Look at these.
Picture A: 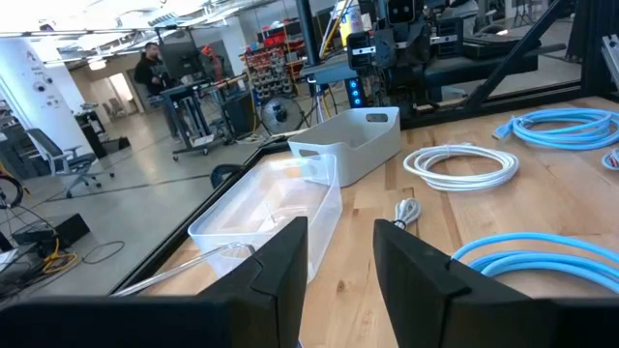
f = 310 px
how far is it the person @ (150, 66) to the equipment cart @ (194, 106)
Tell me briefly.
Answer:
Approximately 2.8ft.
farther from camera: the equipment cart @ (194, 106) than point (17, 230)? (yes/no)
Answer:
Yes
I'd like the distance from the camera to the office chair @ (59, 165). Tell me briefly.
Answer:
It's 12.4ft away.
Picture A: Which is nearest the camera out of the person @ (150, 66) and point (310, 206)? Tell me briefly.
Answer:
Looks like point (310, 206).
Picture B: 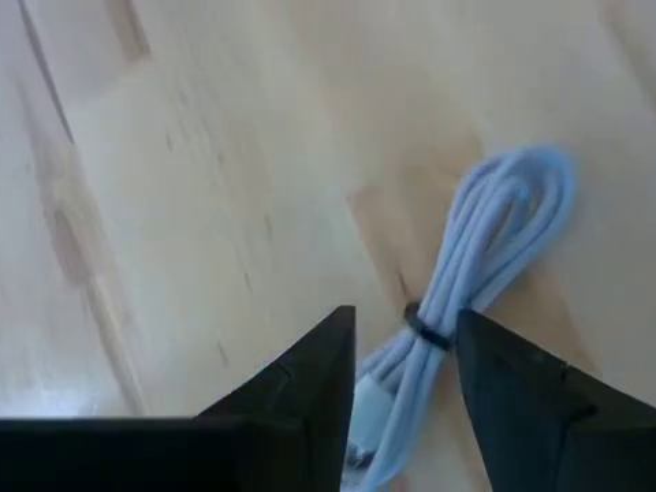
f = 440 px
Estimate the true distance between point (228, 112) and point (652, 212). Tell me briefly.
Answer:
Around 0.4ft, point to point.
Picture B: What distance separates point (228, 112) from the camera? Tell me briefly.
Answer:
Its depth is about 0.5ft.
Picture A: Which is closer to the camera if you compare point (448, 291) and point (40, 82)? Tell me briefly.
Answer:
That's point (448, 291).
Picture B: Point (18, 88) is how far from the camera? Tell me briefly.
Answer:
Its depth is about 0.6ft.
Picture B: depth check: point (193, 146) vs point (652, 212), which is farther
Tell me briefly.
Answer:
It would be point (193, 146).
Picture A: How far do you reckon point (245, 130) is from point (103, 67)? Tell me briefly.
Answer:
Straight line: 7.8ft.
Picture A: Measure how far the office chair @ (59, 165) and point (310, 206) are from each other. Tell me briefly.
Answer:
Best guess: 15.0ft.
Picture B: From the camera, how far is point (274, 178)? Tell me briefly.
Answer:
It's about 0.5ft away.
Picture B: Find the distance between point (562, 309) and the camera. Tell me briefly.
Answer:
I'd say 0.4ft.
